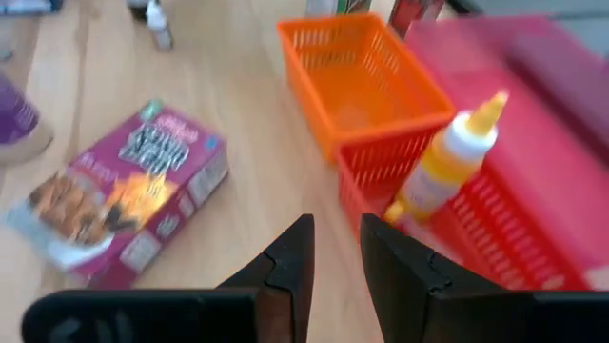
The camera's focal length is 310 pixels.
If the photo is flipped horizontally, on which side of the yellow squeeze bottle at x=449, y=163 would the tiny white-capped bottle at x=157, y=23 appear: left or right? right
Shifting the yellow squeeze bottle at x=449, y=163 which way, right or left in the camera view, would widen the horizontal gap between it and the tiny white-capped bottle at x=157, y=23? right
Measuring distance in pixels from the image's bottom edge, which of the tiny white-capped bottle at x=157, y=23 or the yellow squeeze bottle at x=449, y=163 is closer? the yellow squeeze bottle
